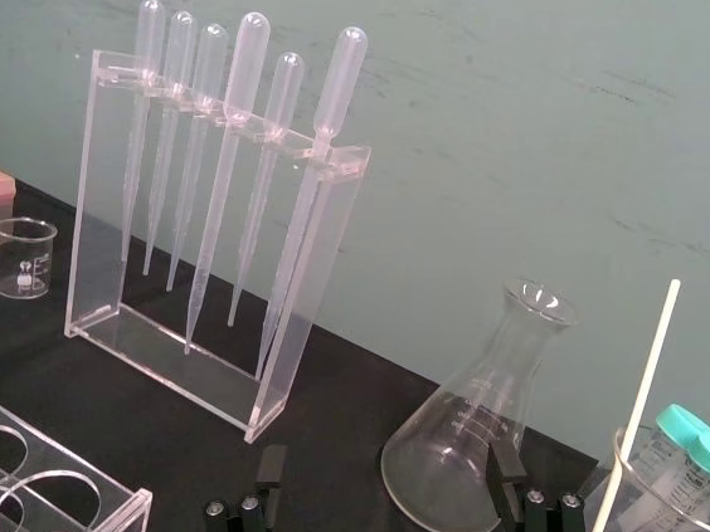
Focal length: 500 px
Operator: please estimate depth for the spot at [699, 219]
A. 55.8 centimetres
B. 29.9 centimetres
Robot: A. 55.8 centimetres
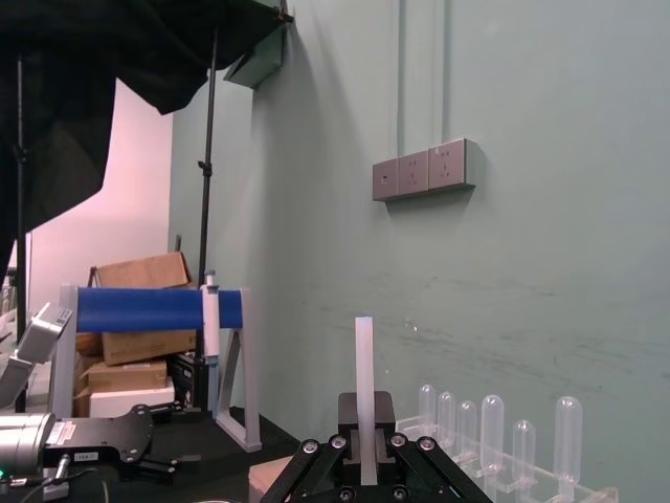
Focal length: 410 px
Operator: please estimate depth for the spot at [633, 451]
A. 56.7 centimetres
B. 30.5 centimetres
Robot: A. 56.7 centimetres
